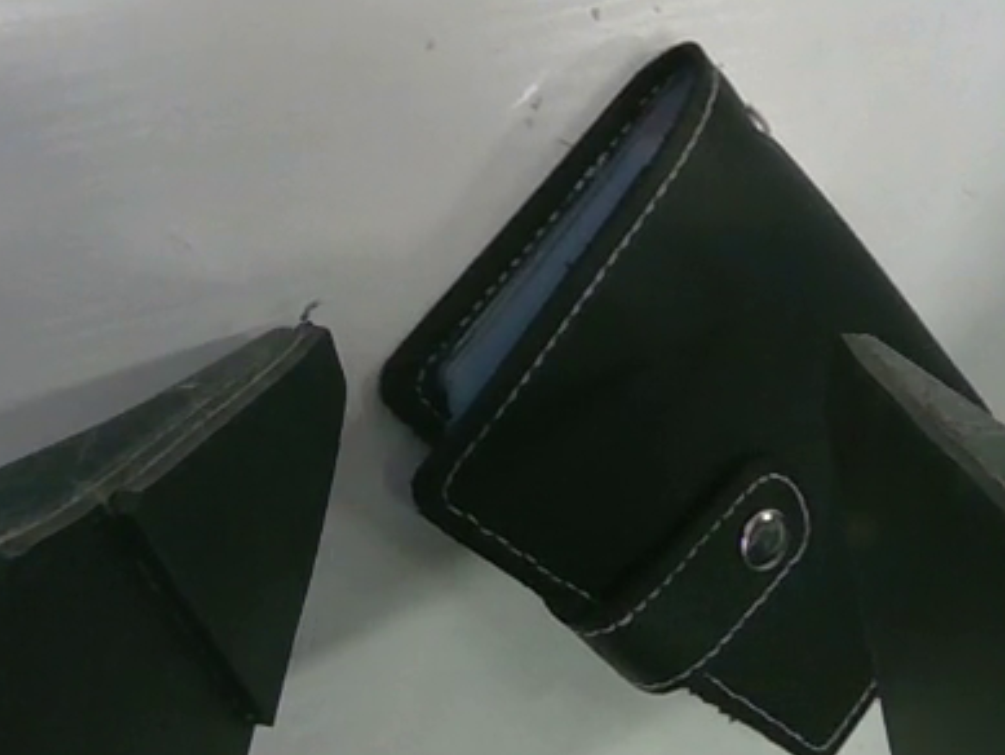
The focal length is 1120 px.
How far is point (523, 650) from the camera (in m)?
0.178
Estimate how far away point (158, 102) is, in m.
0.138
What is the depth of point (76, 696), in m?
0.080
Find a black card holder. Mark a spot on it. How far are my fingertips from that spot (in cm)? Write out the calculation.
Where the fingertips would meet: at (579, 352), depth ≈ 14.9 cm
Black card holder: at (603, 381), depth ≈ 16.1 cm
Forward = object depth − fingertip depth = 16.1 − 14.9 = 1.2 cm
Right of the fingertips ≈ 0.3 cm
Down from the fingertips ≈ 0.6 cm
Total distance = √(forward² + right² + down²) = √(1.2² + 0.3² + 0.6²) = 1.4 cm
